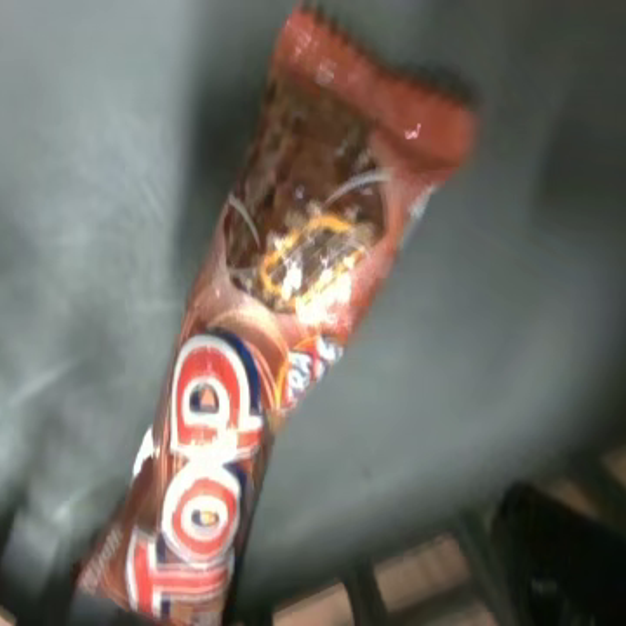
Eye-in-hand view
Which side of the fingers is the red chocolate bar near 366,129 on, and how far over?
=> 1.2 in to the right
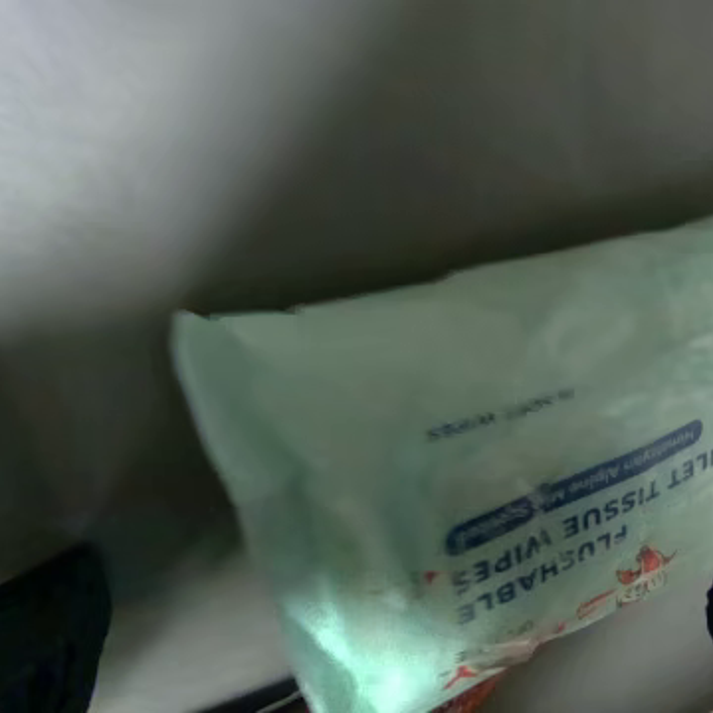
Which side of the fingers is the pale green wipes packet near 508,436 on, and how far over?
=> 0.6 in to the right
